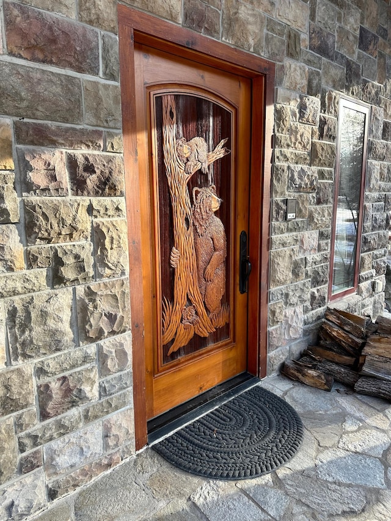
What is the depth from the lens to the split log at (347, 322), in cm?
286.5
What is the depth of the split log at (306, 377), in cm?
255.5
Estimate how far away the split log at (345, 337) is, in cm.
276.0
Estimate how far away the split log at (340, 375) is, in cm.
258.4
